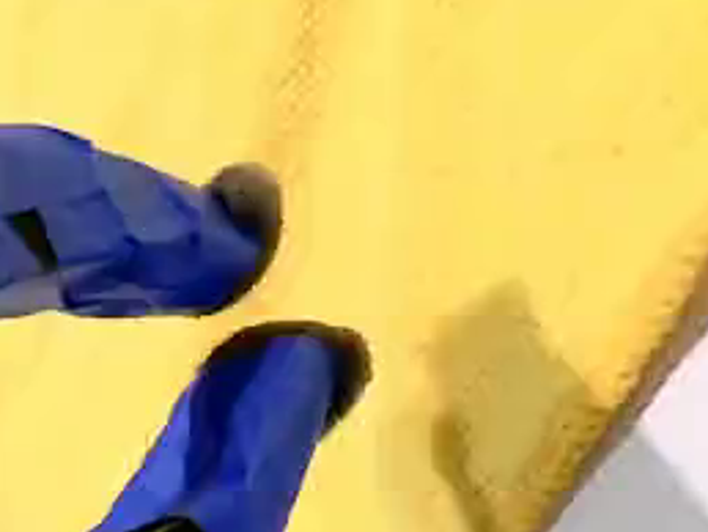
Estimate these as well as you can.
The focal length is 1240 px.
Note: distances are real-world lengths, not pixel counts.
The distance from the point at (541, 399) to the point at (437, 396) is 0.021 m.
The distance between the lens and the point at (651, 286) is 0.132 m.
The real-world distance between the point at (651, 286) and the point at (610, 207) is approximately 0.011 m.
The camera is separated from the point at (437, 396) by 0.162 m.
For the point at (698, 34) versus the point at (369, 190), the deeper object is the point at (369, 190).
